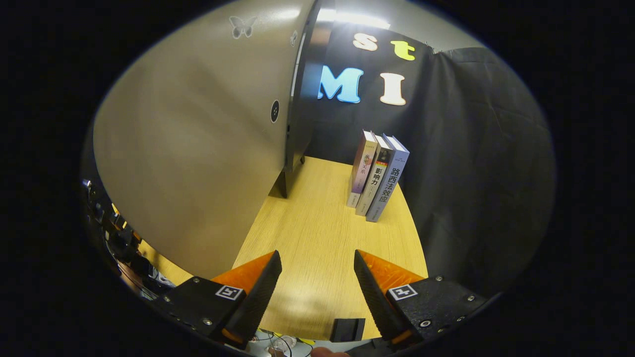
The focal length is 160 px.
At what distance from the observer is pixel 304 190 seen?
0.343 metres

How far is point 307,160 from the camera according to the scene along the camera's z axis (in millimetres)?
459

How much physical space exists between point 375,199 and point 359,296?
0.577 ft

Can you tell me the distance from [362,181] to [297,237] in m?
0.152

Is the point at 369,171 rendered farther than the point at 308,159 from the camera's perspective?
No

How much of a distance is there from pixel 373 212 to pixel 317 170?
0.209m

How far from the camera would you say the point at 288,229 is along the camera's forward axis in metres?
0.249

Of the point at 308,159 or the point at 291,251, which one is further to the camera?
the point at 308,159

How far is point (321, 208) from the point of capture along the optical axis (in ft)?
0.994

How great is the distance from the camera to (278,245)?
0.219 meters

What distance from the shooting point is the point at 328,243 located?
234mm

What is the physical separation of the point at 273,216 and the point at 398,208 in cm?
26.5

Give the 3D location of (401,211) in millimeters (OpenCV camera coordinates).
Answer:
(183, 74, 313)

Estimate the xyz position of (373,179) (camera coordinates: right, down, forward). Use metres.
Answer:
(0.086, -0.005, 0.238)

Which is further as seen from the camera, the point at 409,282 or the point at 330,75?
the point at 330,75

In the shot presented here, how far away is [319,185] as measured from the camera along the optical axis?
1.202ft

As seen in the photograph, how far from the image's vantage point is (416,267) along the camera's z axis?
0.192m
